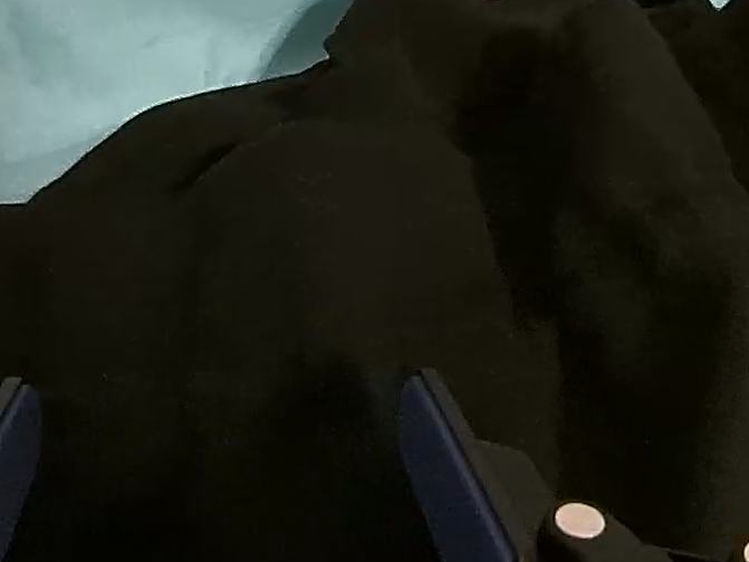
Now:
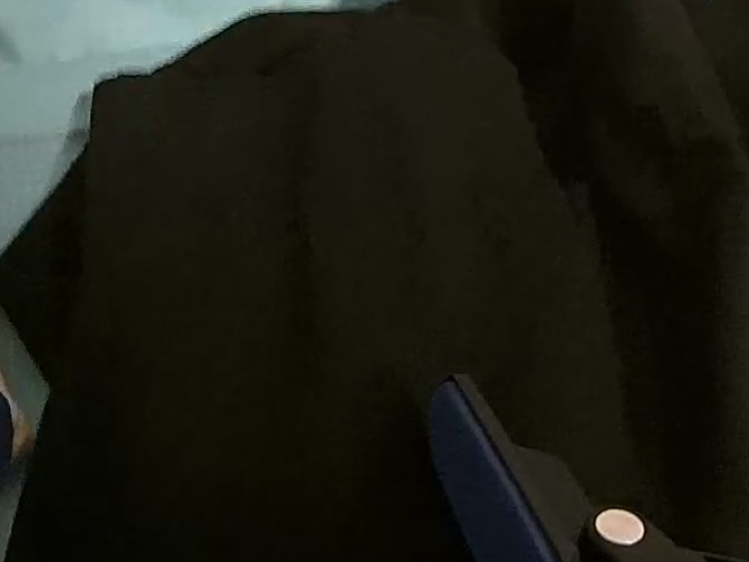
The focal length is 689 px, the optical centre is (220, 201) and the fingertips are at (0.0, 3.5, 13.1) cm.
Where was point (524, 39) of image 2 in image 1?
[477, 109]
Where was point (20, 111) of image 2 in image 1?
out of view
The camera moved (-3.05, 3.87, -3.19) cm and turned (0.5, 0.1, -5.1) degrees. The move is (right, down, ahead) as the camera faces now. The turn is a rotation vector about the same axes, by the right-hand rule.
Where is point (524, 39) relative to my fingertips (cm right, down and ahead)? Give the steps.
Match in image 1: (477, 109)
Lens distortion: too large to triangulate
Estimated depth ≈ 20.9 cm
Right of the camera ≈ 10.1 cm
Down from the camera ≈ -5.4 cm
Offset = (right, down, depth) - fingertips = (10.1, -5.4, 20.9) - (0.0, 3.5, 13.1) = (10.1, -8.9, 7.8) cm
Would closing now pinch that exact spot? no
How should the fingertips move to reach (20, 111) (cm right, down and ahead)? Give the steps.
Match in image 1: out of view, so can't triangulate
Estimated depth ≈ 23.8 cm
Right of the camera ≈ -7.2 cm
Down from the camera ≈ -3.2 cm
Offset = (right, down, depth) - fingertips = (-7.2, -3.2, 23.8) - (0.0, 3.5, 13.1) = (-7.2, -6.7, 10.7) cm
Would closing now pinch that exact spot? no
